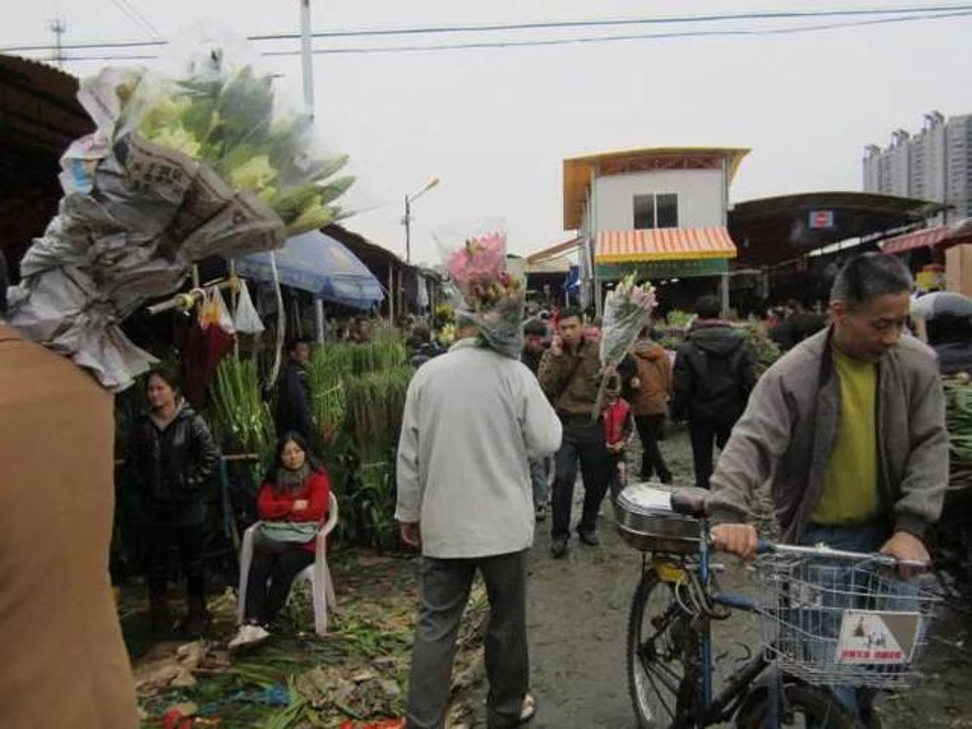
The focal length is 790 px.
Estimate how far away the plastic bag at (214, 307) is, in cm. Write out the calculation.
Edges: (213, 287), (232, 334)
True size ≈ 35.1 cm
Size in the image = √((232 − 213)² + (334 − 287)²) = 51 px
Distance from the camera = focal length × true size ÷ size in the image = 790 × 35.1 ÷ 51 = 543.7 cm
